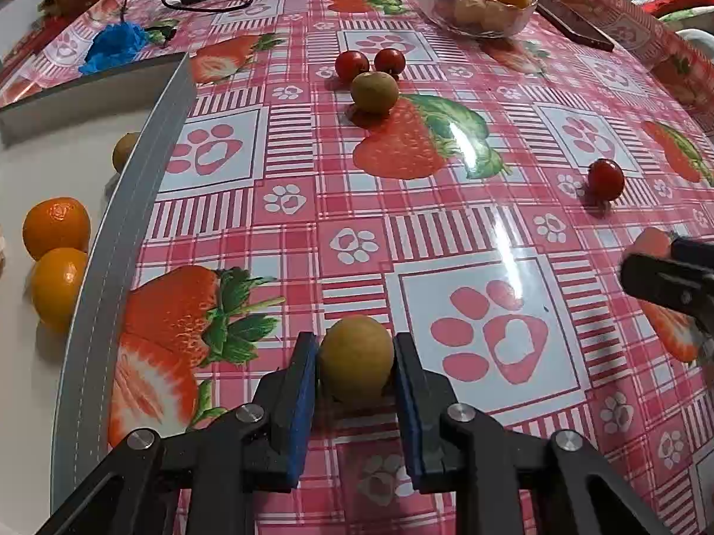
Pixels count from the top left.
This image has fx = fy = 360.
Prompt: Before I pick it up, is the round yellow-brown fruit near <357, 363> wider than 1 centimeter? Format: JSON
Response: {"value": true}

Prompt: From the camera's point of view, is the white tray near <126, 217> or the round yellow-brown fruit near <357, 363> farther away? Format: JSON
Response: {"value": "white tray"}

